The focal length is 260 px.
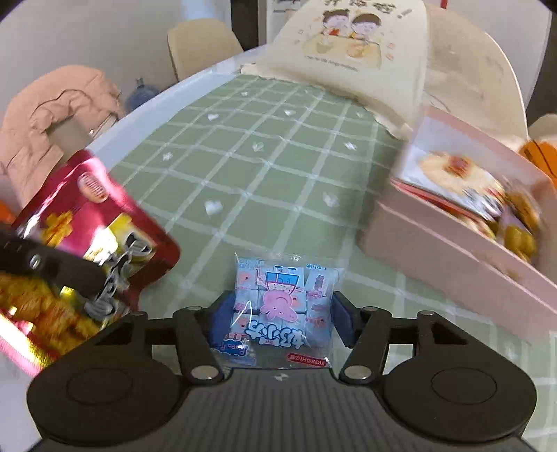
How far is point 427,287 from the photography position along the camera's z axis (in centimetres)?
17.7

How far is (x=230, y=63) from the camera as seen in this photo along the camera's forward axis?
0.535m

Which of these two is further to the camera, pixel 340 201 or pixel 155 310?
pixel 340 201

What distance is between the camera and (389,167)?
0.266 metres

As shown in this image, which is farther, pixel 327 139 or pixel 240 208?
pixel 327 139

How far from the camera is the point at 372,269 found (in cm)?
18.8

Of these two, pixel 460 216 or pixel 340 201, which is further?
pixel 340 201

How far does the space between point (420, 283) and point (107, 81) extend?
1.108 m

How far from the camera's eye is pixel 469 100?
0.429 metres

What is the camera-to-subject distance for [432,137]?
26.7 centimetres

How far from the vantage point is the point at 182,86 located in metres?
0.437

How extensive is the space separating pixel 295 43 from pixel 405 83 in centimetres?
24.3

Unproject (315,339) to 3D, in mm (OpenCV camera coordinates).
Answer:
(19, 58, 136)

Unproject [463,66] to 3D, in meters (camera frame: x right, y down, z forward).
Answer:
(0.425, -0.397, 0.396)

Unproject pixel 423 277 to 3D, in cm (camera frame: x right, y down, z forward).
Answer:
(10.8, 3.2, 17.5)

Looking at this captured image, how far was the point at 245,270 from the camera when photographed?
146 mm

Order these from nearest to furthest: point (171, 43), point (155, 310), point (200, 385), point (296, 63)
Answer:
point (200, 385), point (155, 310), point (296, 63), point (171, 43)

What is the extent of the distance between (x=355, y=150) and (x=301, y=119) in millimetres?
92

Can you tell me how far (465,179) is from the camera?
200 mm

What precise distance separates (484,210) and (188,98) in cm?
45.9

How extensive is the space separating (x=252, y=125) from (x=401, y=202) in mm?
235

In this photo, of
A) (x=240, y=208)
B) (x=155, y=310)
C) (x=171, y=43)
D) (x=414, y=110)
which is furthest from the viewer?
(x=171, y=43)

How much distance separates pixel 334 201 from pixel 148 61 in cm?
225.1
